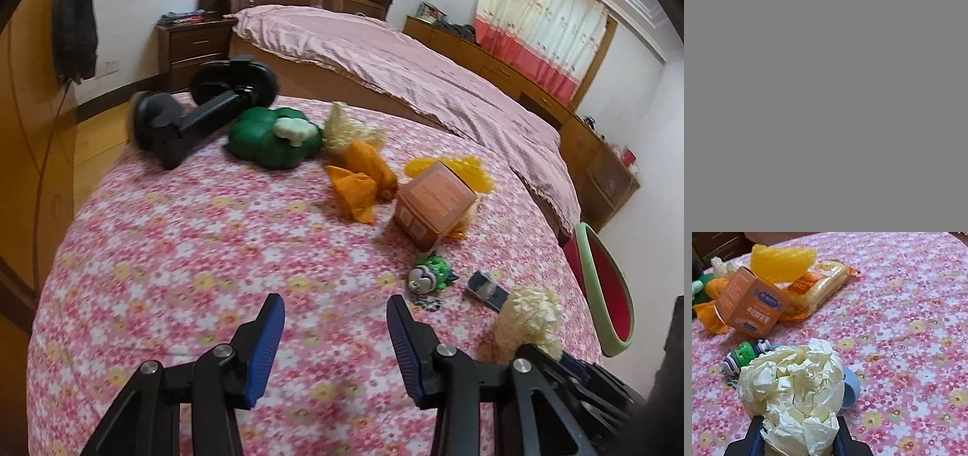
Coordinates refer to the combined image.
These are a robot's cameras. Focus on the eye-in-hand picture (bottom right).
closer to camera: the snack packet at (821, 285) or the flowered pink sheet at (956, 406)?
The flowered pink sheet sits closer.
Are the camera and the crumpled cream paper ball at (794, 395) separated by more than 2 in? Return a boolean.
true
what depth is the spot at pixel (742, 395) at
Roughly 11.3 cm from the viewpoint.
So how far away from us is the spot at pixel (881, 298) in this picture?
The depth is 21.3 cm.
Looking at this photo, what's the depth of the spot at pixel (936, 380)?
Approximately 14.4 cm.
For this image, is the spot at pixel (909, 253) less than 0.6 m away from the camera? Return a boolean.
true
